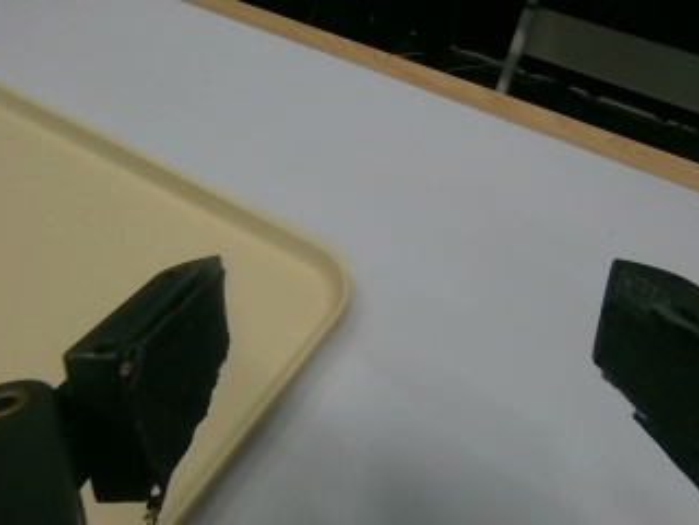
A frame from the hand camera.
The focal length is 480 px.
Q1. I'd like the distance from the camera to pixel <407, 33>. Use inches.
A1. It's roughly 65.5 in from the lens.

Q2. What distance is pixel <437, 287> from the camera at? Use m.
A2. Maybe 0.252 m.

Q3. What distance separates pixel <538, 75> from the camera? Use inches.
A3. About 74.3 in from the camera.

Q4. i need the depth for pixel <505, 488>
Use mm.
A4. Pixel <505, 488> sits about 181 mm away.

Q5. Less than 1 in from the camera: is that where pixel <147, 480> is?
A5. no

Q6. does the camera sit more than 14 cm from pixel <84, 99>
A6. yes

